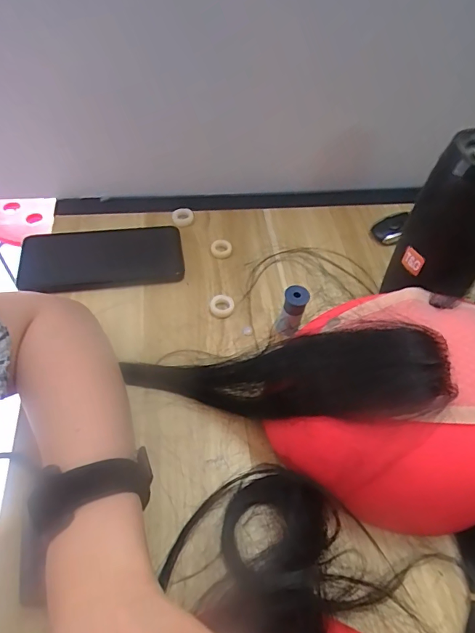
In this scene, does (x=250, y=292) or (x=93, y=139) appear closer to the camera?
(x=93, y=139)

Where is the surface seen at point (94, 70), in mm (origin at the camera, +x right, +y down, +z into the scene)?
(-81, -138, 233)

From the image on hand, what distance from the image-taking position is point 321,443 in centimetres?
26.2

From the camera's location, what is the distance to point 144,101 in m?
0.29

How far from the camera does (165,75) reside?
0.816ft

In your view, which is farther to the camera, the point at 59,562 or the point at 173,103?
the point at 173,103

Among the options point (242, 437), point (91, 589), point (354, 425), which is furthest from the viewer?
point (242, 437)

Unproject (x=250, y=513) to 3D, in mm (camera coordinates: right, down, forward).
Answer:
(10, 144, 303)

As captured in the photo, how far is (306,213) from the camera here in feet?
1.66

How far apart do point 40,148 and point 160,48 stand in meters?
0.24

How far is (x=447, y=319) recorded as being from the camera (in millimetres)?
265

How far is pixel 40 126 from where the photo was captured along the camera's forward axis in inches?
13.75

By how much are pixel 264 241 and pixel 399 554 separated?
0.32 m

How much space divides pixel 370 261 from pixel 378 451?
0.27 m

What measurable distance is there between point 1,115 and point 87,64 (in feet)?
0.55

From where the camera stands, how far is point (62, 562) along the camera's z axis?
19.7 cm

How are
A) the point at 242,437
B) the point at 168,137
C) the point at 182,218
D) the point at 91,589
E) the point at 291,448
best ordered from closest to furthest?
1. the point at 91,589
2. the point at 291,448
3. the point at 242,437
4. the point at 168,137
5. the point at 182,218

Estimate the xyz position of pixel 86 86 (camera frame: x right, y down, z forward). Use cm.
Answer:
(-9.6, -14.5, 26.2)

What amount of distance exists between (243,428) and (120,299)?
0.597ft

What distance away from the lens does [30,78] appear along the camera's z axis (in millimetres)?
270

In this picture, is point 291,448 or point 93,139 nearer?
point 291,448

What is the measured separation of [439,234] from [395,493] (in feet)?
0.61

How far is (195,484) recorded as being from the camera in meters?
0.31
